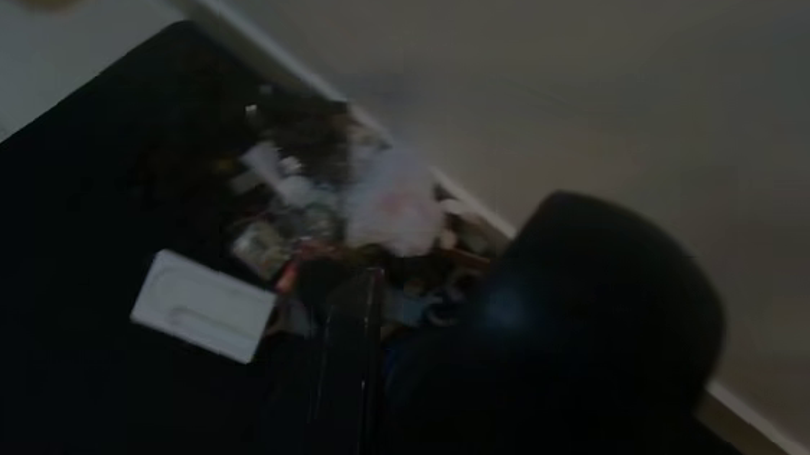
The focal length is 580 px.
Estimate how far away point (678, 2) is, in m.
0.373
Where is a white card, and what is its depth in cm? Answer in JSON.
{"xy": [193, 303], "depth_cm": 70.6}
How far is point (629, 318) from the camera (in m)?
0.082
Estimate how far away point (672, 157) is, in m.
0.469
